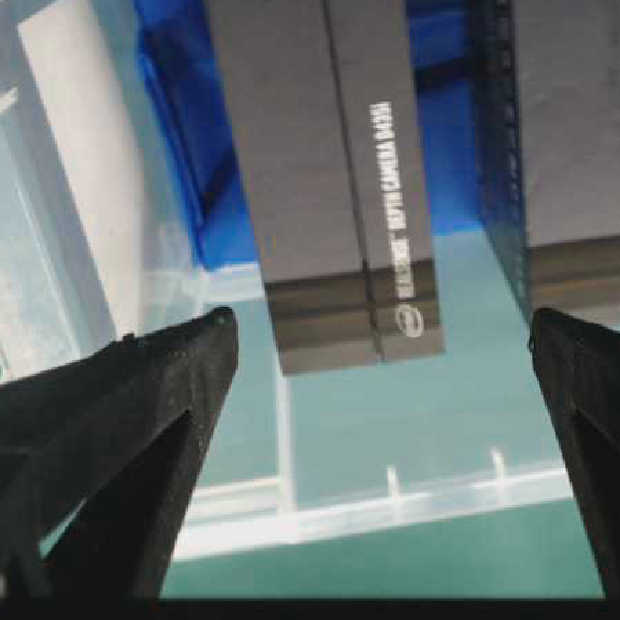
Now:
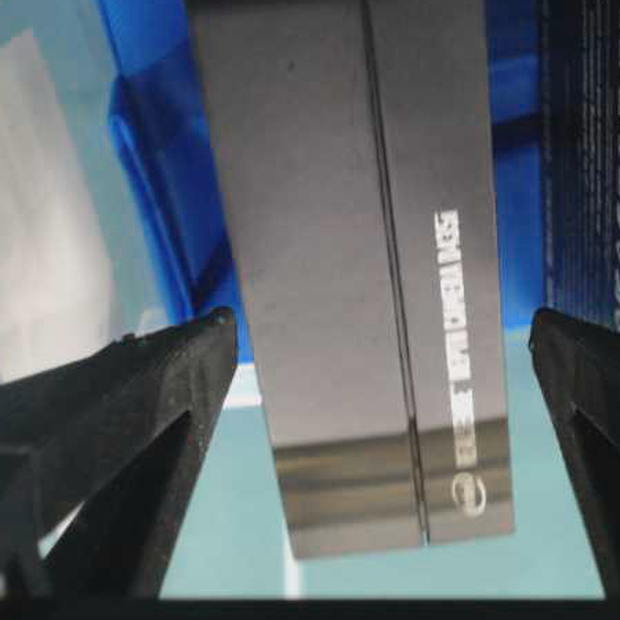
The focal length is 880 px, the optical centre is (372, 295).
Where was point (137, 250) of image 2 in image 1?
[159, 161]
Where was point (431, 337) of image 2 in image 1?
[375, 198]
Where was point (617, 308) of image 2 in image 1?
[513, 181]
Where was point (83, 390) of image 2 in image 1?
on the gripper
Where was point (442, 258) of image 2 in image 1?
[379, 136]
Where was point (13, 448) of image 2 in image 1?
on the gripper
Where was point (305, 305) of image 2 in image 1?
[285, 174]
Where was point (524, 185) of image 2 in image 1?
[456, 112]
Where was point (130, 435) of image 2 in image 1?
on the gripper
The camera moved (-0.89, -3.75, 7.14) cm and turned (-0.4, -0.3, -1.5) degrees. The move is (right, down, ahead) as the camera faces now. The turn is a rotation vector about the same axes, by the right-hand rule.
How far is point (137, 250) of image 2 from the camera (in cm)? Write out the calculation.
Same point in image 1: (159, 161)
Lens distortion: small
Corrected for the turn = (159, 161) rotated by (0.4, 0.3, 1.5) degrees = (167, 149)
Disparity in y = 149 - 250 = -101 px
Pixels from centre = 149 - 295 = -146 px
Depth = (focal length · move down - pixels from centre · move ahead) / disparity = (880 · (-3.75) - (-146) · 7.14) / (-101) = (-3300 - (-1042.44)) / (-101) = -2257.56 / (-101) = 22.4 cm
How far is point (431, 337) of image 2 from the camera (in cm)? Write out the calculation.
Same point in image 1: (375, 198)
Lens distortion: small
Corrected for the turn = (375, 198) rotated by (0.4, 0.3, 1.5) degrees = (382, 192)
Disparity in y = 192 - 337 = -145 px
Pixels from centre = 192 - 295 = -103 px
Depth = (focal length · move down - pixels from centre · move ahead) / disparity = (880 · (-3.75) - (-103) · 7.14) / (-145) = (-3300 - (-735.42)) / (-145) = -2564.58 / (-145) = 17.7 cm
